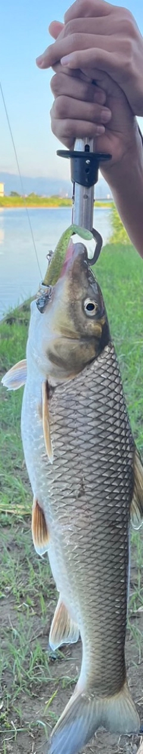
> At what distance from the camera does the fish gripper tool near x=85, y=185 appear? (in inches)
45.2 in
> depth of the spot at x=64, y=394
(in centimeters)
113.8 cm
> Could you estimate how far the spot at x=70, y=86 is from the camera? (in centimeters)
114.8 cm
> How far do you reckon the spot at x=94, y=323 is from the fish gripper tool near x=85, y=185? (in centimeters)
14.2 cm
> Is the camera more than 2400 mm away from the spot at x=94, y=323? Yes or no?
No
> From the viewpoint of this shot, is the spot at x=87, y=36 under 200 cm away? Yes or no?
Yes
